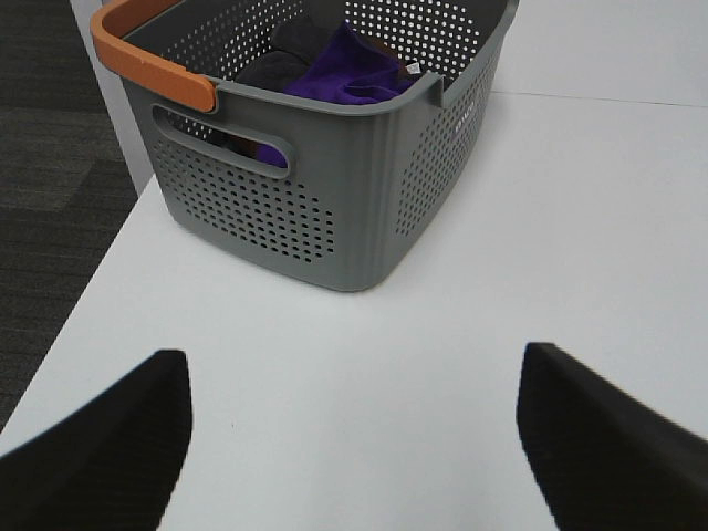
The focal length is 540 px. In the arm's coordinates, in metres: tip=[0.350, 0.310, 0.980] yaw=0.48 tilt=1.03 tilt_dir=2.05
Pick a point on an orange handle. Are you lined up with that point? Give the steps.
Orange handle: at (155, 73)
Spot straight below the gripper: below the image
Gap right in the image ≈ -0.125 m
Gap up in the image ≈ 0.257 m
Image right, in the arm's axes = (cos(yaw), sin(yaw)) = (cos(0.48), sin(0.48)) = (0.887, 0.462)
Image up, in the arm's axes = (-sin(yaw), cos(yaw)) = (-0.462, 0.887)
Move = gap right × image right + gap up × image up = -0.125 × (0.887, 0.462) + 0.257 × (-0.462, 0.887) = (-0.230, 0.170) m
Goal = tip + move = (0.350, 0.310) + (-0.230, 0.170) = (0.120, 0.480) m
Length of the move = √((-0.230)² + 0.170²) = 0.286 m
Lined up (within 0.02 m)? 0.286 ≥ 0.02, so no
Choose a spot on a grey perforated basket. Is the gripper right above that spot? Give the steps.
Grey perforated basket: at (332, 210)
Spot straight below the gripper: below the image
Gap right in the image ≈ -0.009 m
Gap up in the image ≈ 0.210 m
Image right, in the arm's axes = (cos(yaw), sin(yaw)) = (cos(0.48), sin(0.48)) = (0.887, 0.462)
Image up, in the arm's axes = (-sin(yaw), cos(yaw)) = (-0.462, 0.887)
Move = gap right × image right + gap up × image up = -0.009 × (0.887, 0.462) + 0.210 × (-0.462, 0.887) = (-0.105, 0.182) m
Goal = tip + move = (0.350, 0.310) + (-0.105, 0.182) = (0.245, 0.492) m
Length of the move = √((-0.105)² + 0.182²) = 0.210 m
Lined up (within 0.02 m)? 0.210 ≥ 0.02, so no
